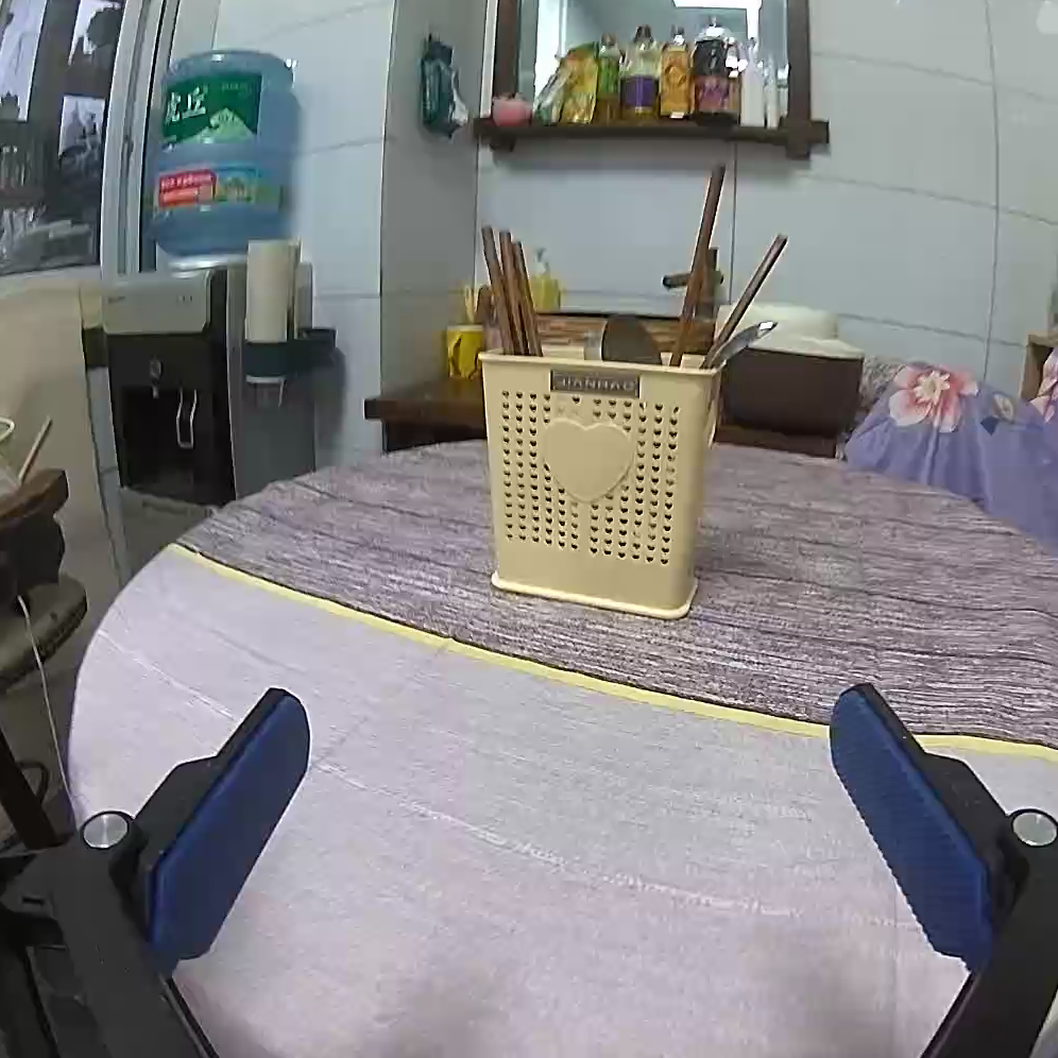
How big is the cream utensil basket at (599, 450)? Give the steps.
Real size ≈ 13.2 cm
Edges: (490, 478), (701, 494)
Size in the image = √((701 - 490)² + (494 - 478)²) = 212 px
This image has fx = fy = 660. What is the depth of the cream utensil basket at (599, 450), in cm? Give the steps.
Depth = focal length × real size / size in the image = 660 × 13.2 / 212 = 41.1 cm
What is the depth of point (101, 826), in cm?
6.1
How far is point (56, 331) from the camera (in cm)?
89.8
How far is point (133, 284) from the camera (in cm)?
92.8
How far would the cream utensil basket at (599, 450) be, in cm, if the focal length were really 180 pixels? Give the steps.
Depth = focal length × real size / size in the image = 180 × 13.2 / 212 = 11.2 cm
